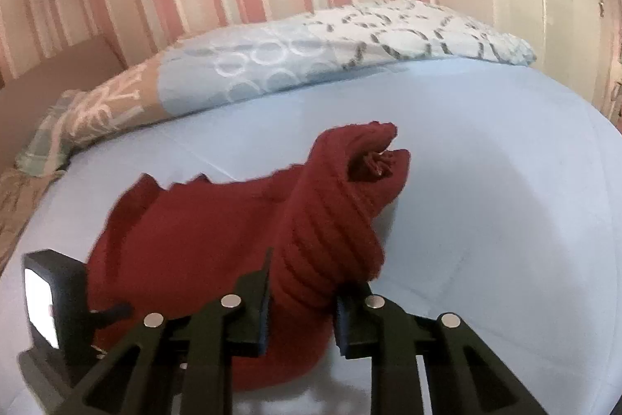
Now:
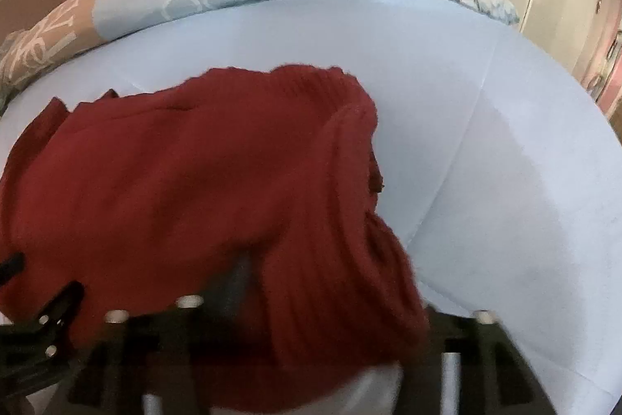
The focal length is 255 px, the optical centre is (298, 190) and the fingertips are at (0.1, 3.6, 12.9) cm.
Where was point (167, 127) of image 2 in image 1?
[261, 214]
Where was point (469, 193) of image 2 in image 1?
[487, 247]
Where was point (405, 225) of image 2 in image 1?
[436, 282]
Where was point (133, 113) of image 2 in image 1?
[228, 199]
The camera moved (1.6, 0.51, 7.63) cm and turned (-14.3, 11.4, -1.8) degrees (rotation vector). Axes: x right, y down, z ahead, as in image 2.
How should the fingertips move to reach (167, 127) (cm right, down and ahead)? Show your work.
Match in image 1: (261, 214)
Lens distortion: too large to triangulate
Depth by eye ≈ 16.4 cm
Right of the camera ≈ -9.5 cm
Down from the camera ≈ -4.6 cm
From the fingertips = (right, down, depth) − fingertips = (-9.5, -4.6, 16.4) − (0.1, 3.6, 12.9) = (-9.6, -8.2, 3.5) cm
Would the fingertips close on that exact spot? no
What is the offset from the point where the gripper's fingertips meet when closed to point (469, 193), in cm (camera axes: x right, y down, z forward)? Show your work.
Match in image 1: (487, 247)
Lens distortion: too large to triangulate
Depth by eye ≈ 16.0 cm
Right of the camera ≈ 12.9 cm
Down from the camera ≈ 0.2 cm
From the fingertips = (right, down, depth) − fingertips = (12.9, 0.2, 16.0) − (0.1, 3.6, 12.9) = (12.8, -3.4, 3.1) cm
Would the fingertips close on that exact spot? no
